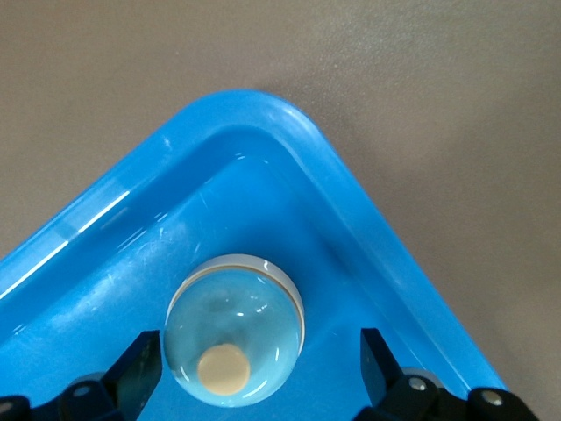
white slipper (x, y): White slipper not visible.
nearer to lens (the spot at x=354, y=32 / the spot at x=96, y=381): spot at x=96, y=381
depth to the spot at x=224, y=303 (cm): 13.2
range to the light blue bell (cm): 12.9
